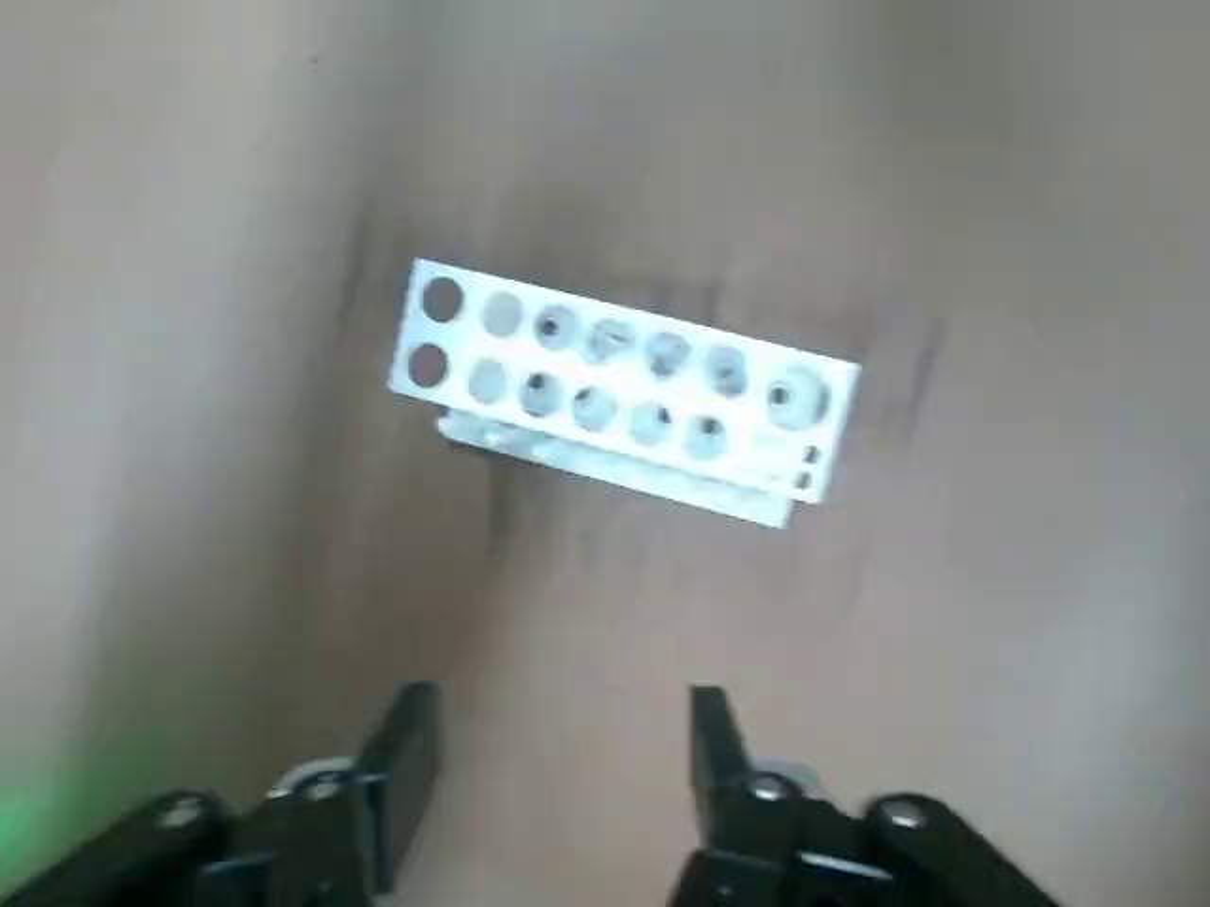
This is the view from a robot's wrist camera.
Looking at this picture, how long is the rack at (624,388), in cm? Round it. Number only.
23
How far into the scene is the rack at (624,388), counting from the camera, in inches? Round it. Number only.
14
